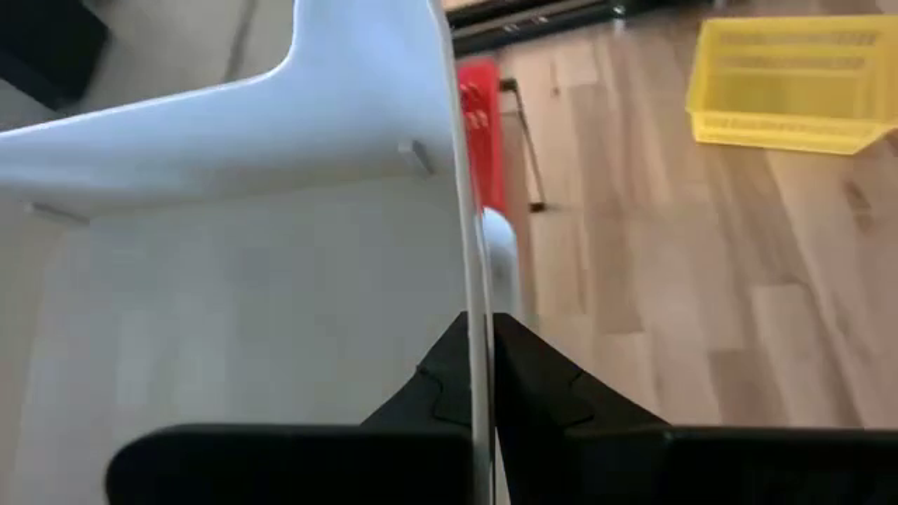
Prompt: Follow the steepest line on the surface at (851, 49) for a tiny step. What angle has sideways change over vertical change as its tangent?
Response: 8 deg.

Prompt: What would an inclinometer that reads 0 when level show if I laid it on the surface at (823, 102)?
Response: 8 deg.

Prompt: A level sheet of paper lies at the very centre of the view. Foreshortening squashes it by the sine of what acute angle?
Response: 59 deg.

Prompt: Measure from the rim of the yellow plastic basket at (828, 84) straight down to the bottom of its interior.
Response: 5.4 cm.

